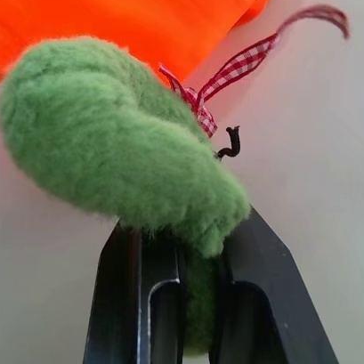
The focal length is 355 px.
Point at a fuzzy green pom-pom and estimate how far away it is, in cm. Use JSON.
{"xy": [119, 154], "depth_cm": 5.6}
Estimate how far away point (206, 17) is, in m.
0.146
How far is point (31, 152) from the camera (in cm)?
5.7
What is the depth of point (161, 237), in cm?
6.5
